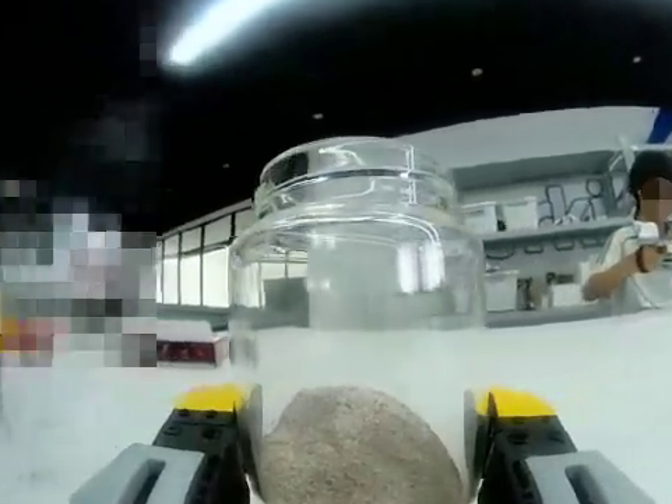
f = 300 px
### I want to know how far pixel (467, 159) is from the camera. Answer in feet. Reply in plain English.
8.4 feet, roughly.

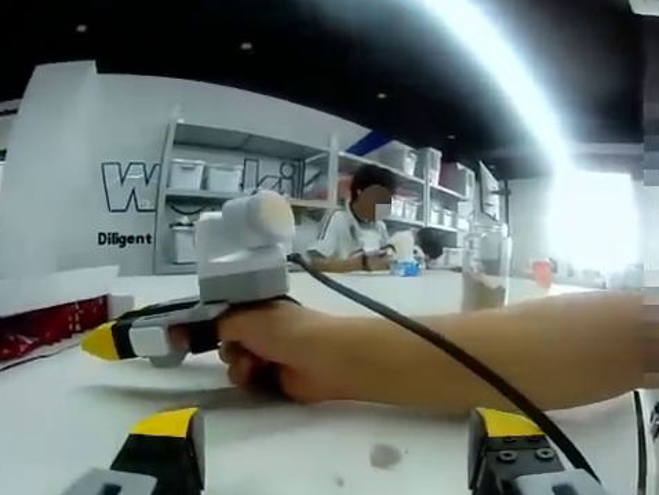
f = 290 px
### I want to know how far pixel (578, 167) is from the camera. Answer in feet. Reply in plain English.
12.1 feet, roughly.

